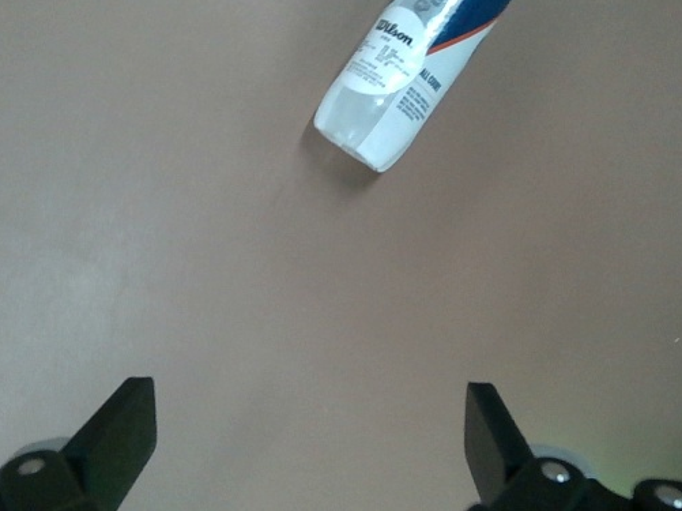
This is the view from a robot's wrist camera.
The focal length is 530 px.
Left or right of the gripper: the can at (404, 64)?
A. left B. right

B. right

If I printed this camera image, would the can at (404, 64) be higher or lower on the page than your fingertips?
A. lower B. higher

B. higher

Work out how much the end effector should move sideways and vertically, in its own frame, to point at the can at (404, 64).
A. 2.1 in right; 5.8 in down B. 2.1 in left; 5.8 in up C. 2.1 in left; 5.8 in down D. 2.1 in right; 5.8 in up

D. 2.1 in right; 5.8 in up

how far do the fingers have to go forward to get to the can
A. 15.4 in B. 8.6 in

B. 8.6 in

